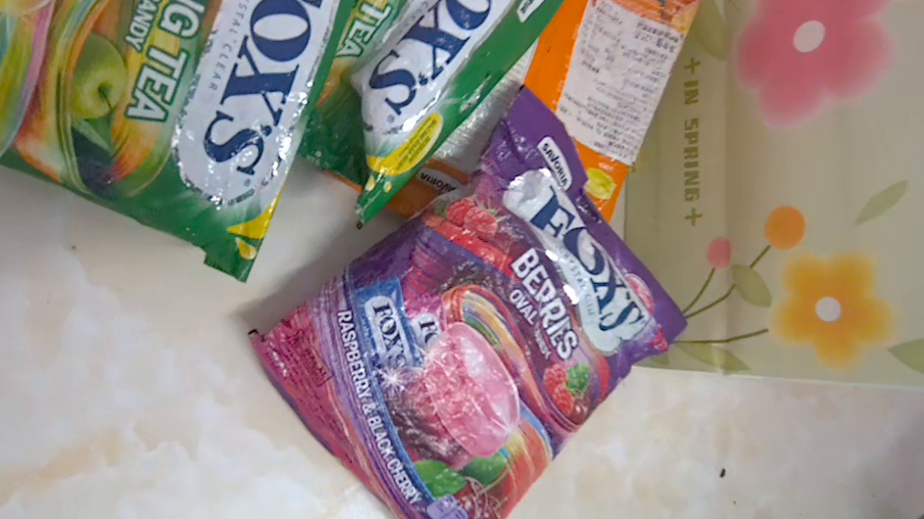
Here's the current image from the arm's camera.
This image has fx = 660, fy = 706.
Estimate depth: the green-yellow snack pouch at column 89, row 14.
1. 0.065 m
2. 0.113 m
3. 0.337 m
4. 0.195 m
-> 4
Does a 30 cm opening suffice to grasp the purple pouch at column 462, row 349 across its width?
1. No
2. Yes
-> 2
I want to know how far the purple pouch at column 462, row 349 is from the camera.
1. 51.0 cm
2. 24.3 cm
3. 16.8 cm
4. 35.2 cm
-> 2
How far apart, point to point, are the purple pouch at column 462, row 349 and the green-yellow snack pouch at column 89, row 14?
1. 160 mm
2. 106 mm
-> 1
